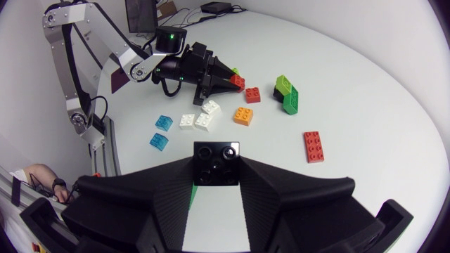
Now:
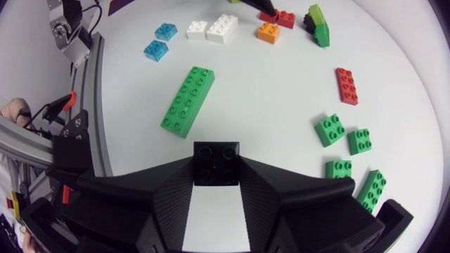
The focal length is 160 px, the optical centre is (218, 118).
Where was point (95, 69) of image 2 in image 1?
[112, 154]
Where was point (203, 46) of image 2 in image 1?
[194, 136]
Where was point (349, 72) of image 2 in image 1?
[316, 133]
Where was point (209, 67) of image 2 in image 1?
hidden
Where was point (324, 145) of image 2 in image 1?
hidden
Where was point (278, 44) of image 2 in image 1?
[252, 125]
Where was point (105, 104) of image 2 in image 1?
hidden
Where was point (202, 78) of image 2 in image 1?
hidden
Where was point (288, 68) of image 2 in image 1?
[260, 146]
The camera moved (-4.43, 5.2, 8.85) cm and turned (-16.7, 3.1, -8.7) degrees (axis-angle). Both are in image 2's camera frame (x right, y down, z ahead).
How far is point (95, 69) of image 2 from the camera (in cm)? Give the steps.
Match in image 1: (112, 154)
Lens distortion: too large to triangulate
Depth ≈ 24.6 cm
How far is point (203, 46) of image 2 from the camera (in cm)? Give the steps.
Match in image 1: (194, 136)
Lens distortion: too large to triangulate
Depth ≈ 25.5 cm
